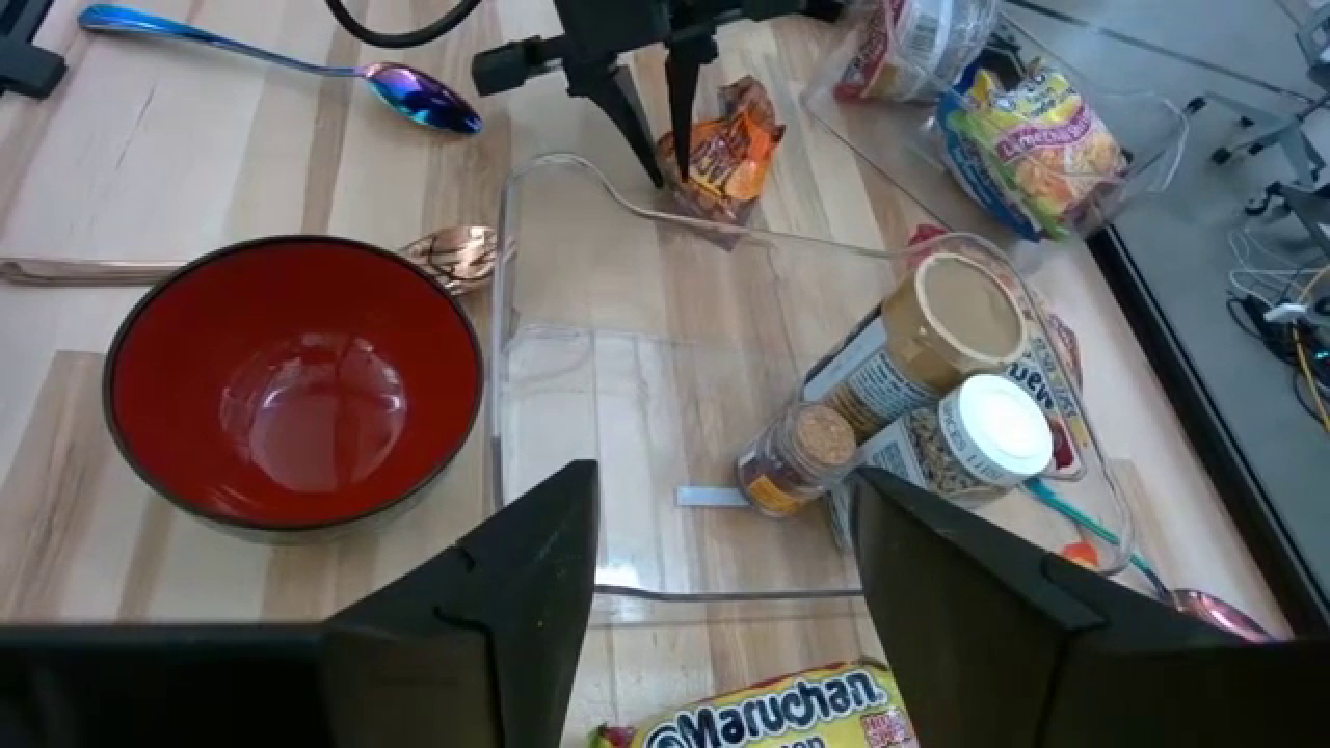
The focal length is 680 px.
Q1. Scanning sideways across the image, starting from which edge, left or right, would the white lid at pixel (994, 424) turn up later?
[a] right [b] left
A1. b

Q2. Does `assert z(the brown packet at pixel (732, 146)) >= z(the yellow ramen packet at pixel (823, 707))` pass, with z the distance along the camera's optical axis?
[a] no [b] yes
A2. b

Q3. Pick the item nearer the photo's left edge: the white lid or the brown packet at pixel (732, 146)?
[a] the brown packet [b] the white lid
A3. a

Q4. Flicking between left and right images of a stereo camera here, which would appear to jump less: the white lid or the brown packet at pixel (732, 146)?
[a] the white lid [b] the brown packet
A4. b

